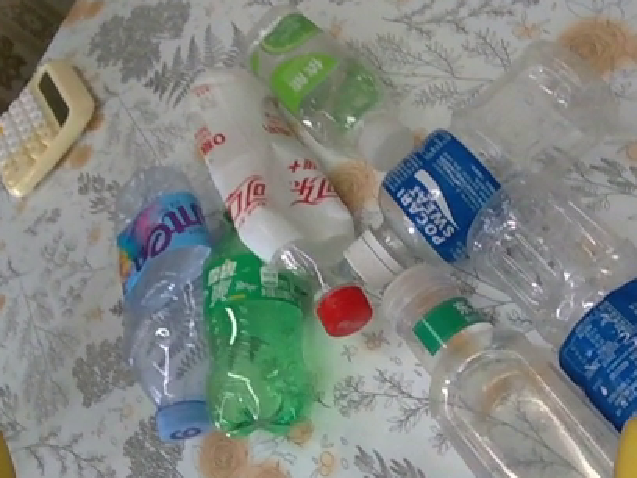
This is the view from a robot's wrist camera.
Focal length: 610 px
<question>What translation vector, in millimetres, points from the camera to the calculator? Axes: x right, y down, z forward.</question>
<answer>(-271, -106, 633)</answer>
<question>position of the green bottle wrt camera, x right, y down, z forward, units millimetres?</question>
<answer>(-26, 92, 335)</answer>
